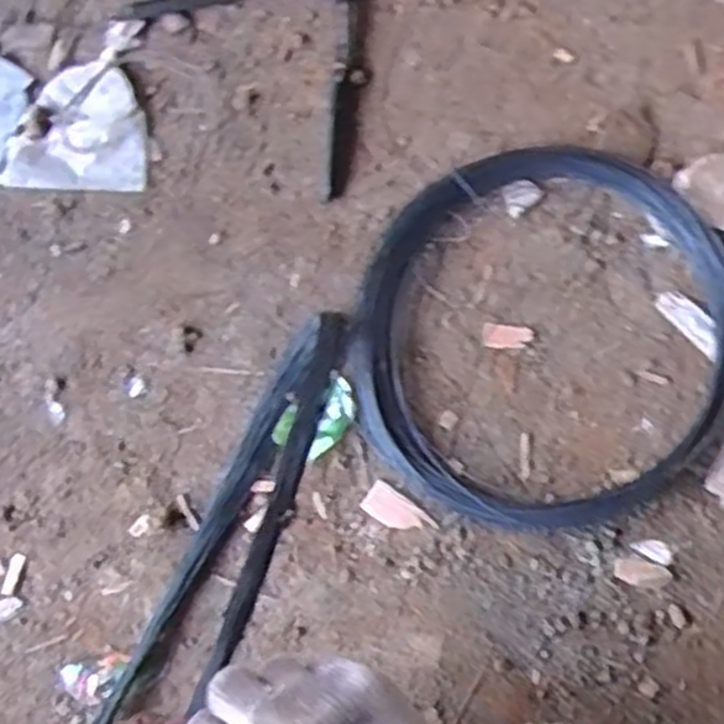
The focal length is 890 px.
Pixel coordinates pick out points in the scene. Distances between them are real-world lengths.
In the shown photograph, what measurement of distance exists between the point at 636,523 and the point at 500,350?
0.554 feet

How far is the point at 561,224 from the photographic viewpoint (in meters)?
0.739

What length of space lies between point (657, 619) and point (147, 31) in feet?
2.141

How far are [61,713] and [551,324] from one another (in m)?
0.487

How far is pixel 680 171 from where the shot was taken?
730 millimetres

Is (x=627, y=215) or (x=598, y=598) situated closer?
(x=598, y=598)

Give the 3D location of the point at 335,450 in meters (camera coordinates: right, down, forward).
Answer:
(-0.021, 0.070, 0.705)

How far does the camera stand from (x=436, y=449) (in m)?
0.699

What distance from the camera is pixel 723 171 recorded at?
2.359 ft

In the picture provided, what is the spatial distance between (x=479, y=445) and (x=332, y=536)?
136 mm

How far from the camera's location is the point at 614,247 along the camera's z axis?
0.733m

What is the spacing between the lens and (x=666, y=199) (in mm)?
734

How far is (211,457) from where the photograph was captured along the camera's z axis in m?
0.717

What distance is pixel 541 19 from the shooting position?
0.785 meters

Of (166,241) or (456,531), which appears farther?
(166,241)

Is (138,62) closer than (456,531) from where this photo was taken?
No

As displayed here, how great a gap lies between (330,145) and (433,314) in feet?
0.570

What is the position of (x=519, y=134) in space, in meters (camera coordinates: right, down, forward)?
(0.135, -0.196, 0.763)

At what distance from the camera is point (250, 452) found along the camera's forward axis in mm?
699

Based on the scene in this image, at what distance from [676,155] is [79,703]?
2.141ft

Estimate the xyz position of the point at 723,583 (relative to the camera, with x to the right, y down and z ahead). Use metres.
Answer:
(0.270, 0.166, 0.663)
